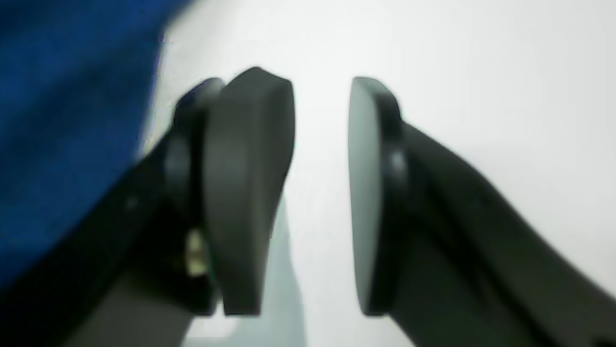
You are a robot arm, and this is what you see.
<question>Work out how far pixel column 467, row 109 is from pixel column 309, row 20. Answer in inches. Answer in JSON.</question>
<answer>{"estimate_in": 2.1}</answer>
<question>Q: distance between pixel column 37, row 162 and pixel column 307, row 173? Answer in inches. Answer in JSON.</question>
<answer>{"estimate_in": 2.8}</answer>
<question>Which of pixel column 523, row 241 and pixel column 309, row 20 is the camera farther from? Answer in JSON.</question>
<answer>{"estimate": "pixel column 309, row 20"}</answer>
